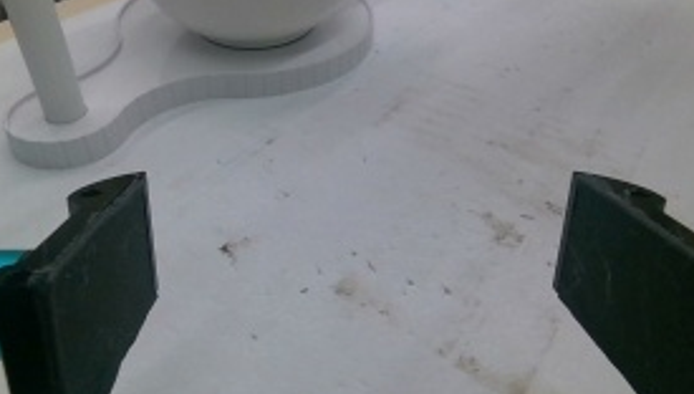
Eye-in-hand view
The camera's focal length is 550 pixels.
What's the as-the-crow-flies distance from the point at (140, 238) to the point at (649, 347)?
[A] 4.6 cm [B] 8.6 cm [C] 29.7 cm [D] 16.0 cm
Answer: B
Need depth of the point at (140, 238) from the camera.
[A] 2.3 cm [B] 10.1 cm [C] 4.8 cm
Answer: B
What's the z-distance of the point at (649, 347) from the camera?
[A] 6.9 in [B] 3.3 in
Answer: B
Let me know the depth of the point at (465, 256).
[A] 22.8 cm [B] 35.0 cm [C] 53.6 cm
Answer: A
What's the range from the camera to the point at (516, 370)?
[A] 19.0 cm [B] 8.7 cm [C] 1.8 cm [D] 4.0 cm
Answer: A
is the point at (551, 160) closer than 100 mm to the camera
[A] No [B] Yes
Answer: A
